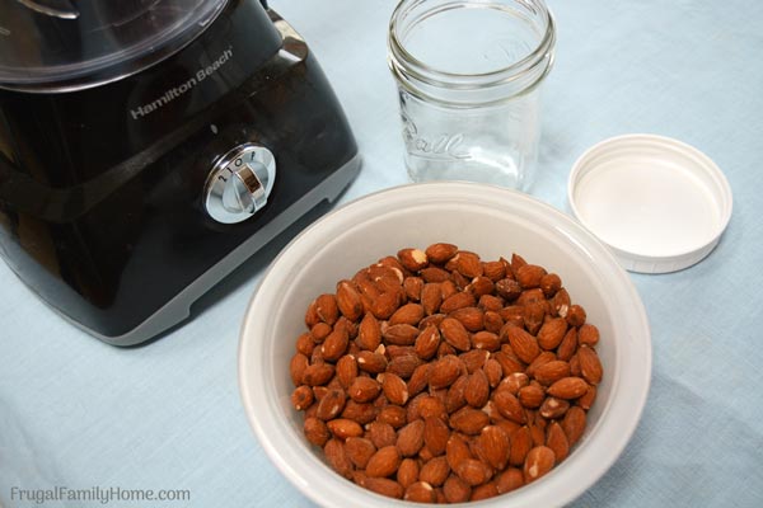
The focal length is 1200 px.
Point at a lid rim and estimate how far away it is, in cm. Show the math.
Position in the image: (697, 167)
Opposite edges: (577, 158), (721, 235)
Apparent size = √((721 - 577)² + (235 - 158)²) = 163 px
Physical size ≈ 8.9 cm
Distance from the camera = focal length · physical size / apparent size = 1200 · 8.9 / 163 = 65.5 cm
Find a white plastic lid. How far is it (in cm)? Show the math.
Position in the image: (651, 201)
Opposite edges: (572, 170), (724, 229)
Apparent size = √((724 - 572)² + (229 - 170)²) = 163 px
Physical size ≈ 9.1 cm
Distance from the camera = focal length · physical size / apparent size = 1200 · 9.1 / 163 = 67.0 cm
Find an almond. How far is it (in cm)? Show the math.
Position in the image: (495, 446)
Opposite edges: (488, 426), (501, 469)
Apparent size = √((501 - 488)² + (469 - 426)²) = 45 px
Physical size ≈ 2.0 cm
Distance from the camera = focal length · physical size / apparent size = 1200 · 2.0 / 45 = 53.3 cm
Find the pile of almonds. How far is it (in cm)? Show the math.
Position in the image: (445, 375)
Opposite edges: (295, 385), (600, 365)
Apparent size = √((600 - 295)² + (385 - 365)²) = 306 px
Physical size ≈ 14.2 cm
Distance from the camera = focal length · physical size / apparent size = 1200 · 14.2 / 306 = 55.7 cm
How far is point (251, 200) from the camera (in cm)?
61.9
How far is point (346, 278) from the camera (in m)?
0.613
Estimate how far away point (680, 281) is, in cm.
64.4
